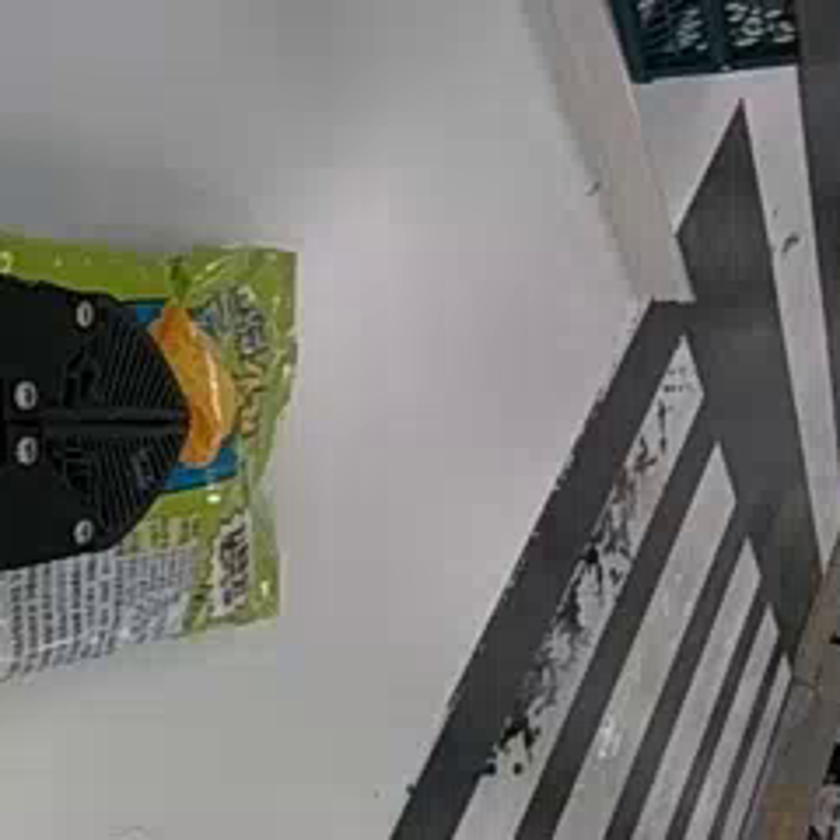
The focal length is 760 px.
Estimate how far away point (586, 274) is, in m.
0.59
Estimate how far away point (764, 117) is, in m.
2.98
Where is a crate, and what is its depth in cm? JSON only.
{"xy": [652, 43], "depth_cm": 56.1}
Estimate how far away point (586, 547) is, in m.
2.45
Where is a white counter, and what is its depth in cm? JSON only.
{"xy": [414, 435], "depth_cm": 46.4}
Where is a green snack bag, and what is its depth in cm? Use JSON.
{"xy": [257, 316], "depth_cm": 31.5}
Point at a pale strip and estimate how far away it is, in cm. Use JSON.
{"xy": [603, 148], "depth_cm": 54.7}
